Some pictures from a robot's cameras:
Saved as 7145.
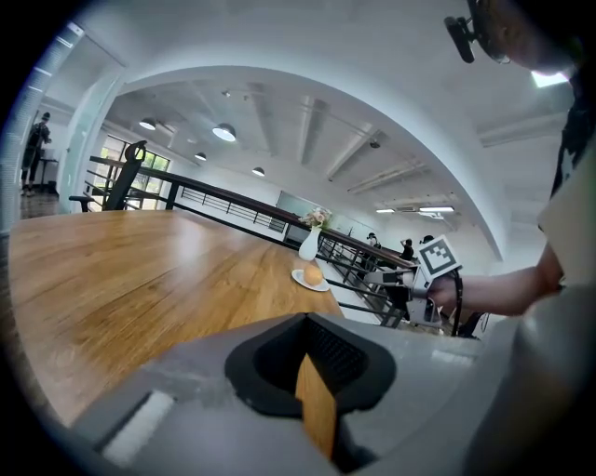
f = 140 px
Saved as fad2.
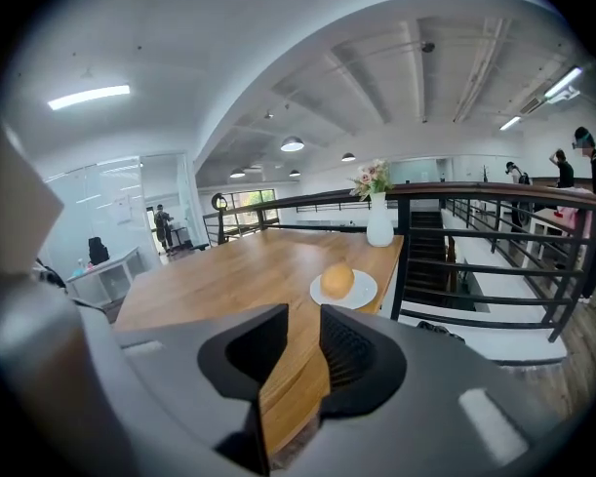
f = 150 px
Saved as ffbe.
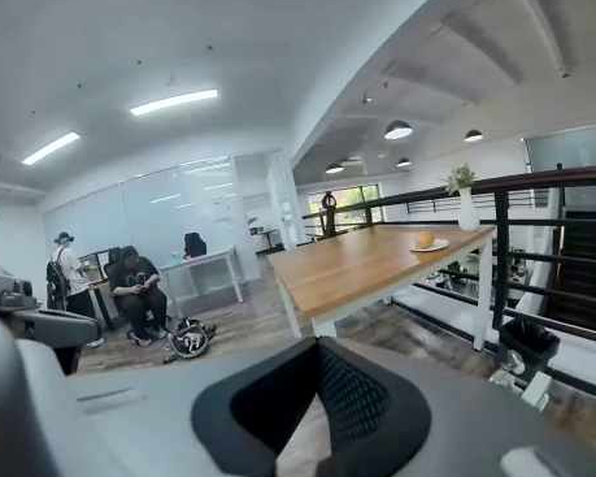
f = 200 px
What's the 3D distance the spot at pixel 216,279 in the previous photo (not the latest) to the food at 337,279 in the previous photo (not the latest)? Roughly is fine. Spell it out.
forty-three centimetres
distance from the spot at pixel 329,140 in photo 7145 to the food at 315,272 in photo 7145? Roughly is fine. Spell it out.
four hundred fifty-five centimetres
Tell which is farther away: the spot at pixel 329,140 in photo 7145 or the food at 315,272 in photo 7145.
the spot at pixel 329,140 in photo 7145
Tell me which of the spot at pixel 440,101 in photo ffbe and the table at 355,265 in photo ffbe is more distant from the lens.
the spot at pixel 440,101 in photo ffbe
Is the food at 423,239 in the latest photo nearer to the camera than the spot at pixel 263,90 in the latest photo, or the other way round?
the food at 423,239 in the latest photo
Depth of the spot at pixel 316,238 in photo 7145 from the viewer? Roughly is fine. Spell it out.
eighty-two centimetres
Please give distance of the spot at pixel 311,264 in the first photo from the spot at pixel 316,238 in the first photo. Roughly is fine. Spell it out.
sixteen centimetres
